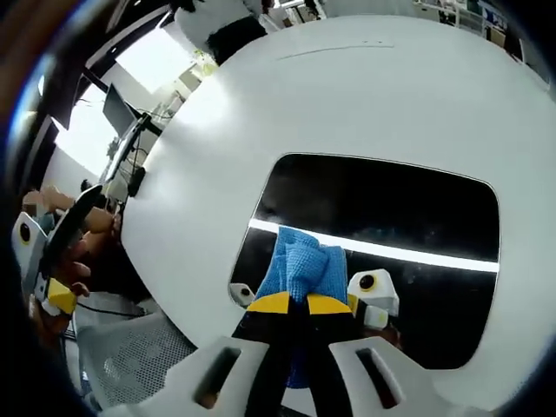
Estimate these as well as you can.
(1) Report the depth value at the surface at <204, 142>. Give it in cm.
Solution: 29 centimeters
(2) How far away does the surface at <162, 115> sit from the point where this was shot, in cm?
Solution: 329 centimeters
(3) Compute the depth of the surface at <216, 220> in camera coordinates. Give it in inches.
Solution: 8 inches
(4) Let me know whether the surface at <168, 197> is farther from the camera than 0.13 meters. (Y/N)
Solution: Y
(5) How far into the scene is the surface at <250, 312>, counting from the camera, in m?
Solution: 0.08 meters
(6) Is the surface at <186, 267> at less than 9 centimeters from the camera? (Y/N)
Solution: N
